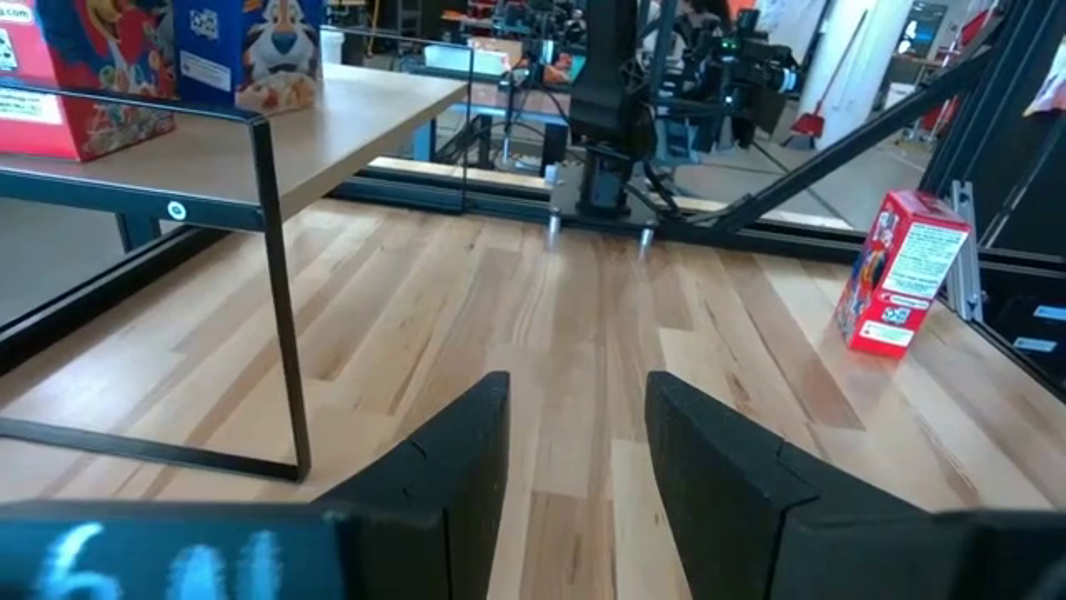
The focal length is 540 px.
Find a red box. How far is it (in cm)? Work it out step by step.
Location: (920, 232)
Endpoints: (860, 349), (936, 198)
Size in pixels = √((936 - 860)² + (349 - 198)²) = 169 px
Real size ≈ 13.2 cm
Distance = focal length · real size / size in pixels = 540 · 13.2 / 169 = 42.2 cm
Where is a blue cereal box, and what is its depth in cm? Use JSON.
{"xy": [245, 40], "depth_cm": 30.8}
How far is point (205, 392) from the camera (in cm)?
32.7
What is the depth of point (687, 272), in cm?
56.3
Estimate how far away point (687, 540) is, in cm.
8.6
